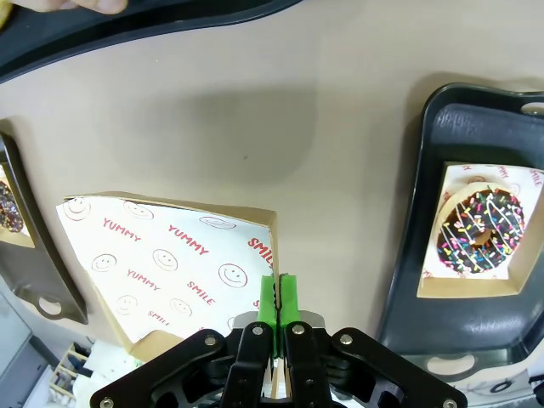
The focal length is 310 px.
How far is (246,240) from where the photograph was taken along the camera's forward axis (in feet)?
0.484

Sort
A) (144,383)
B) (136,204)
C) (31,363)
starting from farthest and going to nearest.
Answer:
(31,363), (136,204), (144,383)

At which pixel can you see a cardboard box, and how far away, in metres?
[175,255], 0.160 metres

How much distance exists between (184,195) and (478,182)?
0.904 ft

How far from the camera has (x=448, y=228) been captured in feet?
0.756

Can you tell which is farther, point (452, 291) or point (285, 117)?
point (452, 291)

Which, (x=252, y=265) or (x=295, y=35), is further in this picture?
(x=295, y=35)

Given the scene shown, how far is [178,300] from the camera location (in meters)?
0.178

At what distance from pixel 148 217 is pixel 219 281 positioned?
0.171 ft

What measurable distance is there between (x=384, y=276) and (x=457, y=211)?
123mm

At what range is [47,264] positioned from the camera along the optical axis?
43.4cm

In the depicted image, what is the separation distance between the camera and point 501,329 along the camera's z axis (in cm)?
33.8

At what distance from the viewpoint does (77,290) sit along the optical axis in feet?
1.499

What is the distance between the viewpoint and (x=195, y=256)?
15.8cm

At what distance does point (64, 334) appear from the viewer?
2558mm

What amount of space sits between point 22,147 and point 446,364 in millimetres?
691

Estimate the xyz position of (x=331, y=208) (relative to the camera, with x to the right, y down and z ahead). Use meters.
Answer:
(0.051, -0.003, 0.285)

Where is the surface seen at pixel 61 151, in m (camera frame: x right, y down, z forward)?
(-0.260, -0.072, 0.306)
